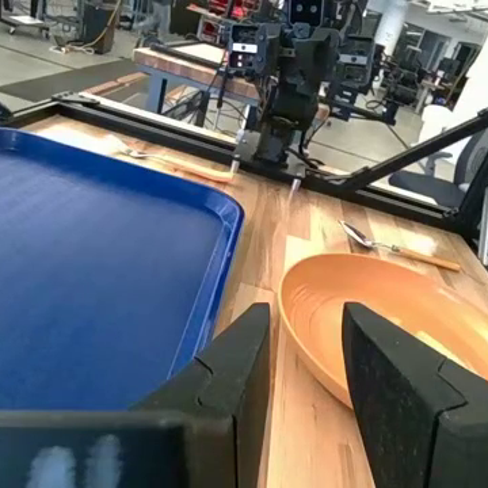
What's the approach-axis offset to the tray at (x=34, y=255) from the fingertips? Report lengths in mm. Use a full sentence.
Only counting the approach direction, the tray at (x=34, y=255) is forward of the fingertip plane by 266 mm.
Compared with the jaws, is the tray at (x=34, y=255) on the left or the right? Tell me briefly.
The tray at (x=34, y=255) lies to the gripper's left.
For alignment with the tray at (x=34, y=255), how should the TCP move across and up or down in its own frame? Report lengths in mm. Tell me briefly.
It's 223 mm to the left and 83 mm down.
